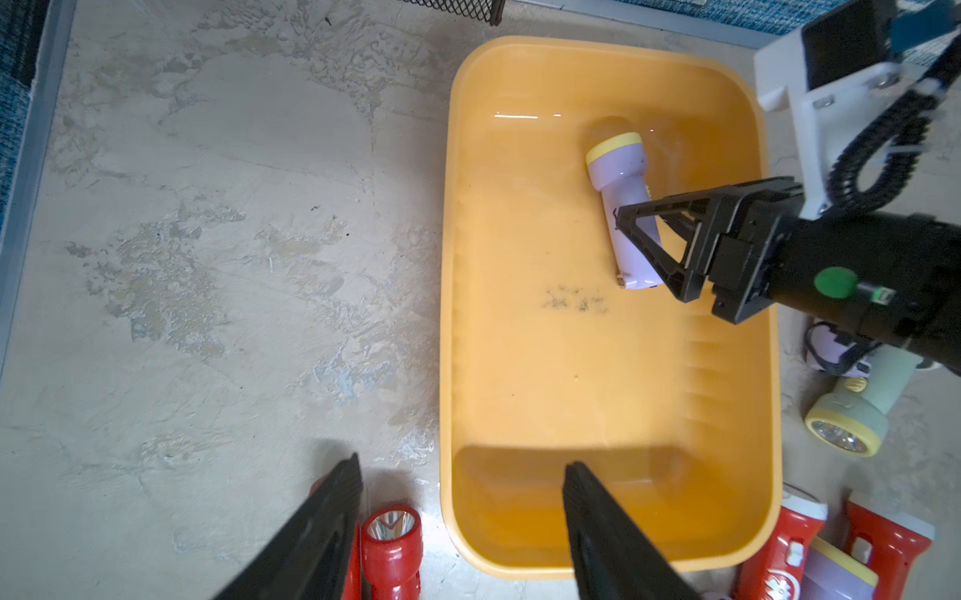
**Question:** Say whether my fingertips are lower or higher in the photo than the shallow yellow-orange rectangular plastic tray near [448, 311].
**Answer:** lower

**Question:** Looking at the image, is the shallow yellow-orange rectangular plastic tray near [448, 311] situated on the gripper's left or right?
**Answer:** left

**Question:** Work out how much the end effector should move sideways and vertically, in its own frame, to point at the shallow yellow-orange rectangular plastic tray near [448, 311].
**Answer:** left: 0.5 inches, down: 0.9 inches

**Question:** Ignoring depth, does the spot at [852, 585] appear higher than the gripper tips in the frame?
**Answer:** no

